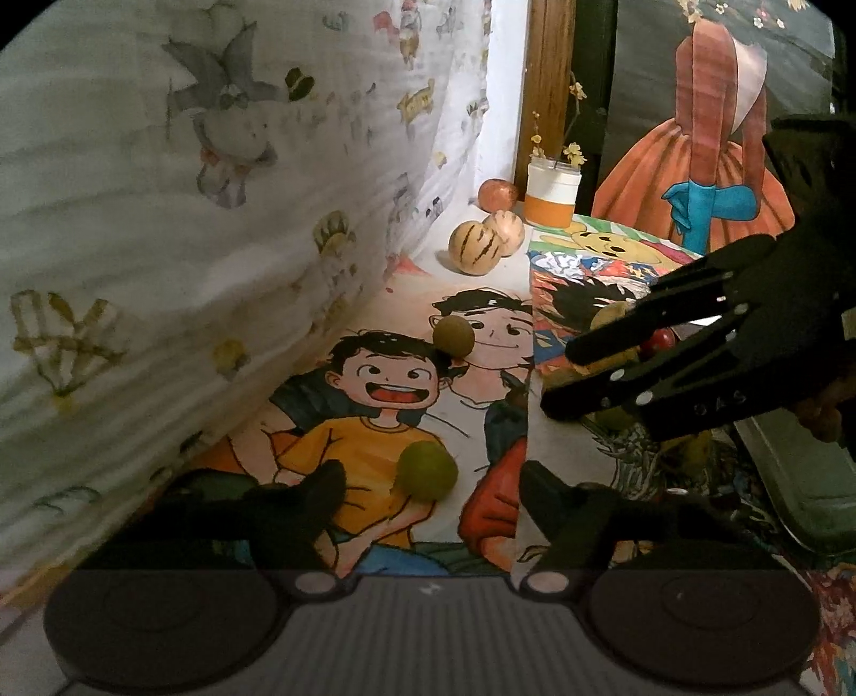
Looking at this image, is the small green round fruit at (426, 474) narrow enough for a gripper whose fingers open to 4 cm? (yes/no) yes
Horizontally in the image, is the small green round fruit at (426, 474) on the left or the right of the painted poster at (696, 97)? left
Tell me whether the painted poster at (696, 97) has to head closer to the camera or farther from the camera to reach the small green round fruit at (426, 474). closer
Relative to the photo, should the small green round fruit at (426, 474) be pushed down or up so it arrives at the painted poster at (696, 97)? up
